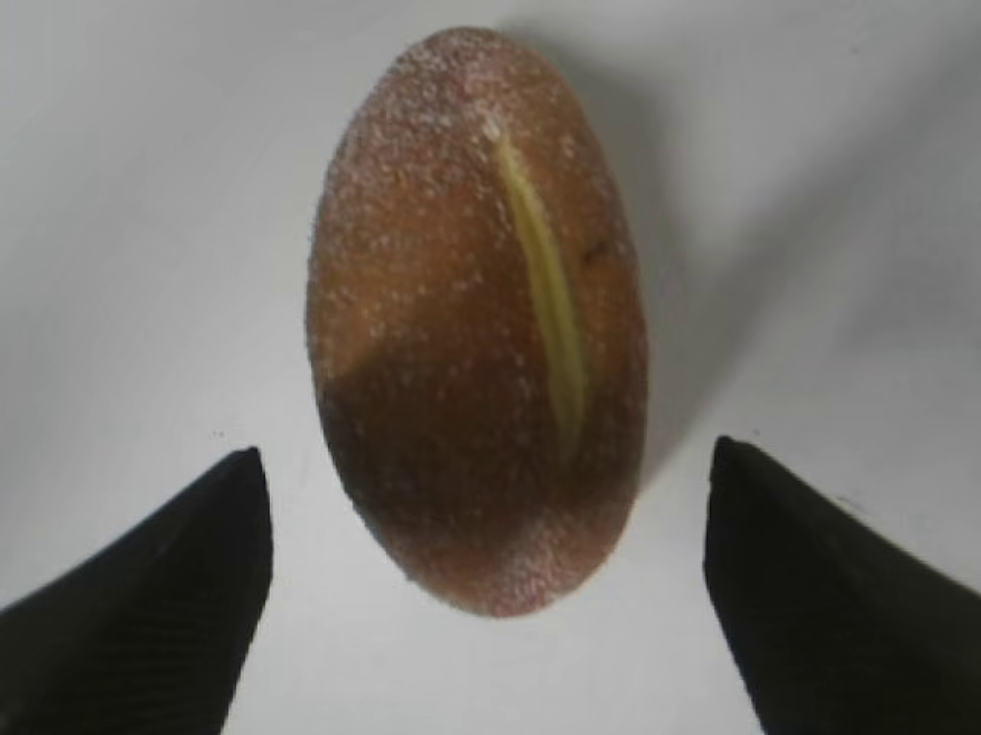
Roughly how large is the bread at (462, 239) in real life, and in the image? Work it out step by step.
Actual size ~ 11.0 cm
Opposite edges: (434, 34), (515, 614)
Apparent size = sqrt((515 - 434)**2 + (614 - 34)**2) = 586 px
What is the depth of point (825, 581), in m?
0.084
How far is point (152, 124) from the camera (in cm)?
20.2
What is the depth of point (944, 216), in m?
0.165
